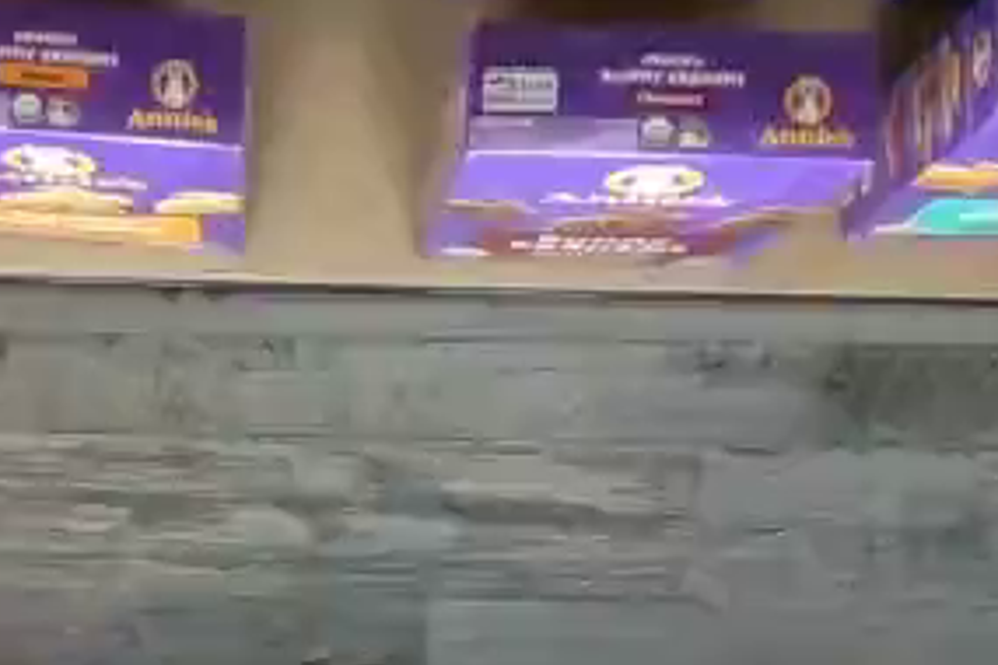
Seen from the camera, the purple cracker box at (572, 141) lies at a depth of 72.7cm.
